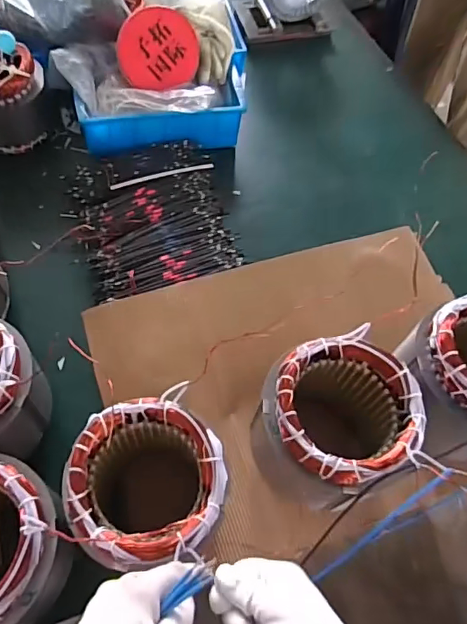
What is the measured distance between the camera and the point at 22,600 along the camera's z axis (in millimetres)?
403

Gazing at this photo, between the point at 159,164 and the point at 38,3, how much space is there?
0.338 meters

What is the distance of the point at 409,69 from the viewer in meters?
1.692

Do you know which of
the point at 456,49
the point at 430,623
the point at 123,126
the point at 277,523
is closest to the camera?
the point at 277,523

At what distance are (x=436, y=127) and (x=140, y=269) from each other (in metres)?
0.700

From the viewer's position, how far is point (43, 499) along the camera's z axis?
0.444 m

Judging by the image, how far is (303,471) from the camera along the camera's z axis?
47.2 cm

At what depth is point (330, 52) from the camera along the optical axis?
3.583 feet

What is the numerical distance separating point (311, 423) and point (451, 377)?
0.189 metres

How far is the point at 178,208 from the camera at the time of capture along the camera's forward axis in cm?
75.1

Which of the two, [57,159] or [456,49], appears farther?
[456,49]

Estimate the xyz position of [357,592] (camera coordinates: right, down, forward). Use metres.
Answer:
(0.310, 0.715, 1.308)

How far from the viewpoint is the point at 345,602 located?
128.6cm

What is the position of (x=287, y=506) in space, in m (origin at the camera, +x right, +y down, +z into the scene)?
(0.063, 0.237, 0.616)

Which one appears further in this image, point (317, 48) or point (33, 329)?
point (317, 48)

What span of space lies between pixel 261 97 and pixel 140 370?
603 millimetres

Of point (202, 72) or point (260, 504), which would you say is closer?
point (260, 504)

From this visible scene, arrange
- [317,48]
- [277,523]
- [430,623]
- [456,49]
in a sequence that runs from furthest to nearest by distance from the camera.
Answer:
[456,49] → [430,623] → [317,48] → [277,523]

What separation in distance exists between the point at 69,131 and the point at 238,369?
565mm

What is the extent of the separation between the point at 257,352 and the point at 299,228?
0.297 metres

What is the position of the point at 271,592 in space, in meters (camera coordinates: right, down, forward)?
(0.026, 0.207, 0.373)

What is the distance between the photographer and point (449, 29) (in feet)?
4.868

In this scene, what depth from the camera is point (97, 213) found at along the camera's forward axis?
29.22 inches
